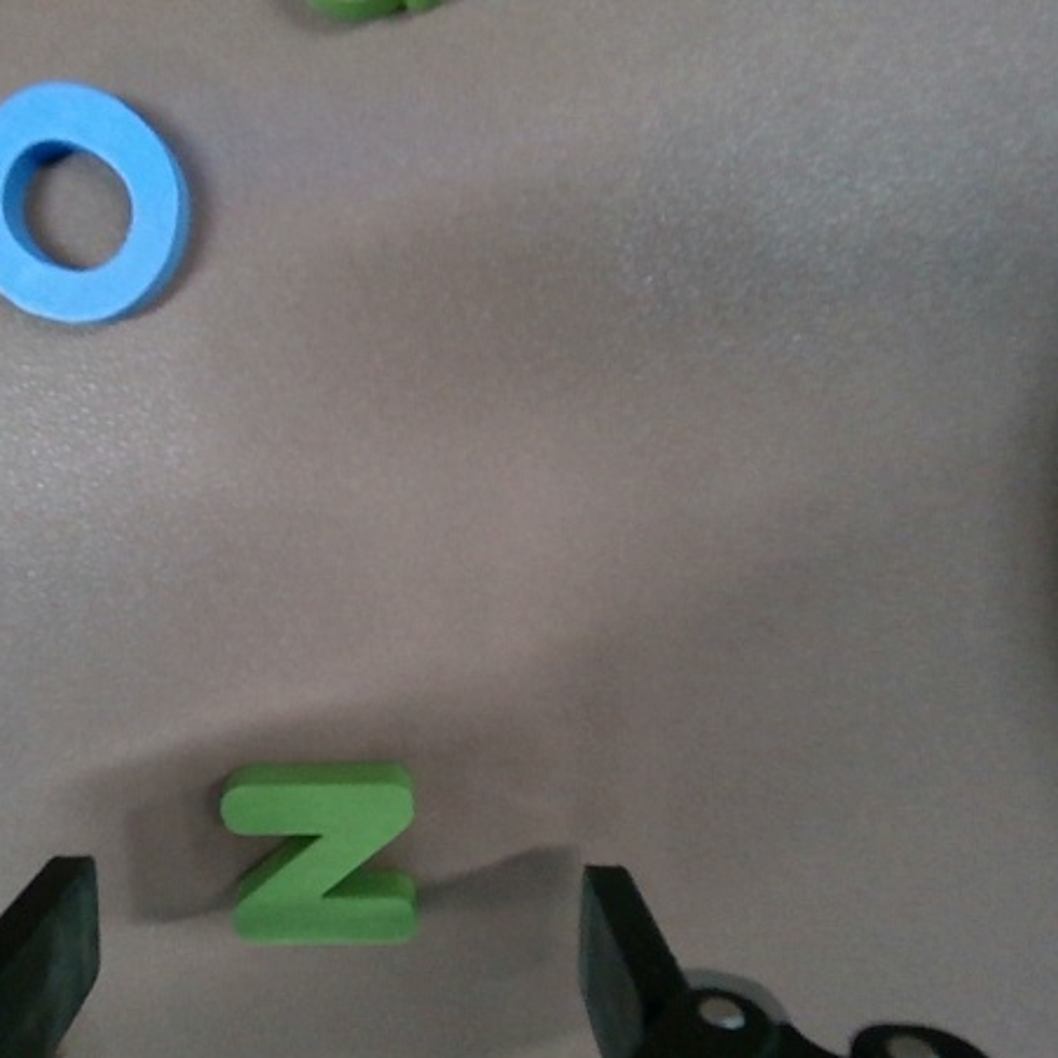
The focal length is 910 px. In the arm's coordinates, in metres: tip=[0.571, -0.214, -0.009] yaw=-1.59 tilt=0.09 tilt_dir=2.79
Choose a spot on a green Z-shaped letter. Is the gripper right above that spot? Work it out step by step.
Green Z-shaped letter: pixel (321, 853)
Spot straight below the gripper: (338, 915)
Offset right in the picture: about -0.001 m
Offset up in the picture: about 0.019 m
Picture right, in the arm's axes = (cos(yaw), sin(yaw)) = (cos(-1.59), sin(-1.59)) = (-0.019, -1.000)
Picture up, in the arm's axes = (-sin(yaw), cos(yaw)) = (1.000, -0.019)
Move = offset right * picture right + offset up * picture up = -0.001 * (-0.019, -1.000) + 0.019 * (1.000, -0.019) = (0.019, 0.001) m
New position = tip + move = (0.571, -0.214) + (0.019, 0.001) = (0.590, -0.213) m
Distance to move = sqrt(0.019^2 + 0.001^2) = 0.019 m
Lined up (within 0.02 m)? 0.019 < 0.02, so yes
